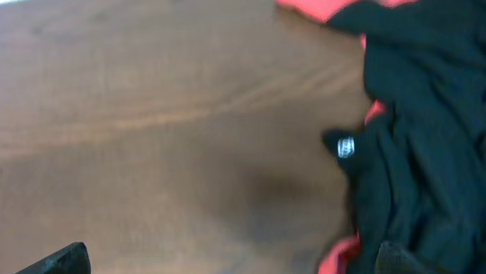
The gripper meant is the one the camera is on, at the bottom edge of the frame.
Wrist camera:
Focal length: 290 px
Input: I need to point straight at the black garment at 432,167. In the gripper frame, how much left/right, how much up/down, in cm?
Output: You'd move 18.7 centimeters to the right and 4.9 centimeters down.
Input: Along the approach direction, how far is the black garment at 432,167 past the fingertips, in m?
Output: The black garment at 432,167 is 0.172 meters ahead.
